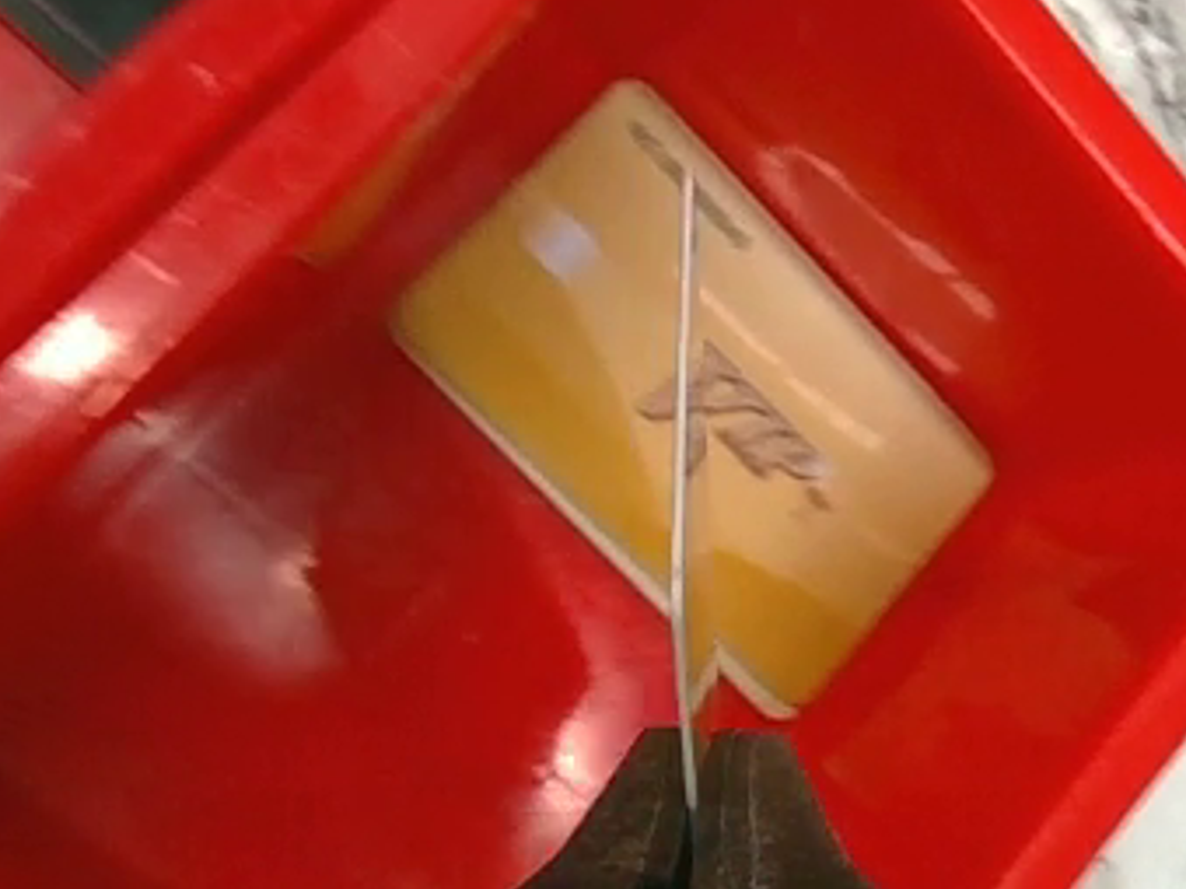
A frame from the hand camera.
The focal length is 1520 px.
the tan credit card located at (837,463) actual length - 8.5 centimetres.
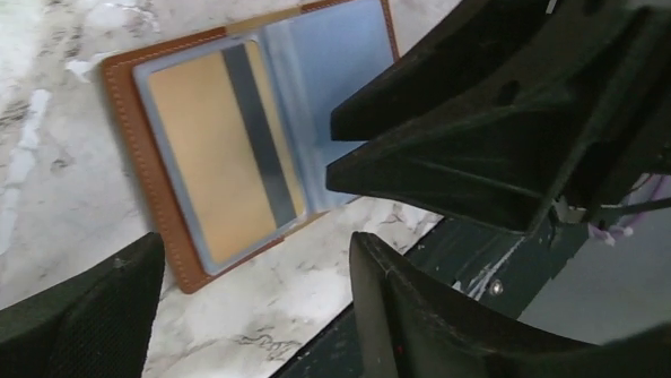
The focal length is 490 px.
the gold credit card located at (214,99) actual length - 8.7 centimetres.
